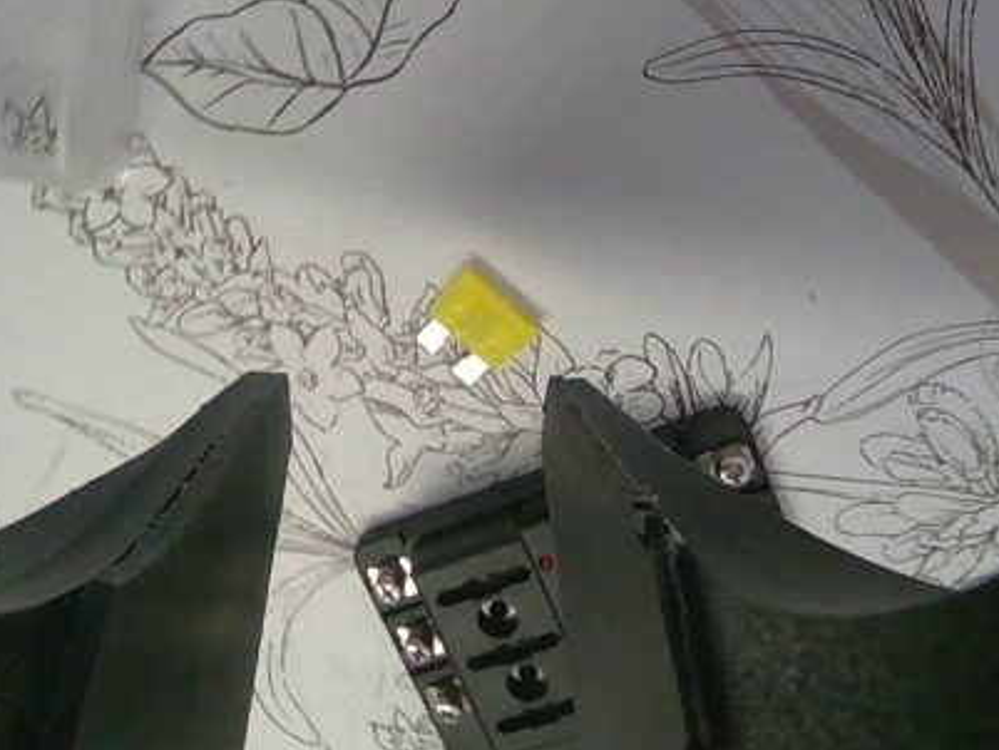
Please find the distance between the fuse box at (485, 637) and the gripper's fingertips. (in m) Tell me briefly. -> The Euclidean distance from the gripper fingertips to the fuse box at (485, 637) is 0.067 m.
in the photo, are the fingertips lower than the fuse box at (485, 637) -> No.
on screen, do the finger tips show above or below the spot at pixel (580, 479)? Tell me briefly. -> The finger tips appear above the spot at pixel (580, 479) in the photo.
